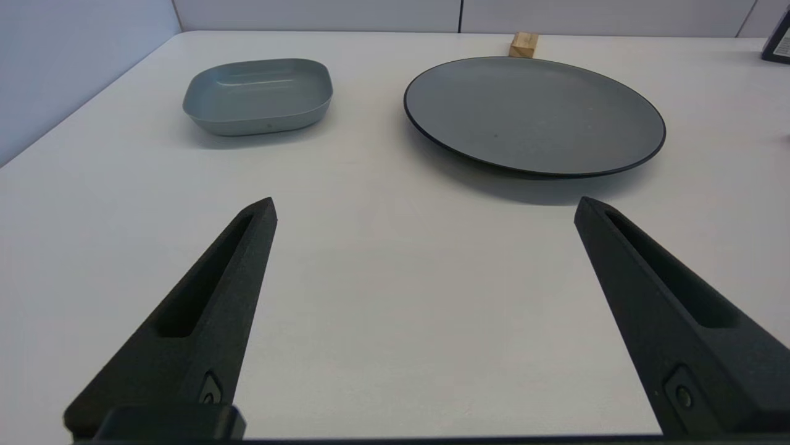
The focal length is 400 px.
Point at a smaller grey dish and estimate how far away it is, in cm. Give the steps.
Location: (259, 96)
Edge pixels: (183, 104), (332, 89)
Size in the image = √((332 - 183)² + (104 - 89)²) = 150 px
Real size ≈ 13.6 cm
Distance from the camera = focal length · real size / size in the image = 400 · 13.6 / 150 = 36.3 cm
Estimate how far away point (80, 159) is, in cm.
32.4
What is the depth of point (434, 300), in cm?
22.5
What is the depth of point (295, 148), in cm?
34.0
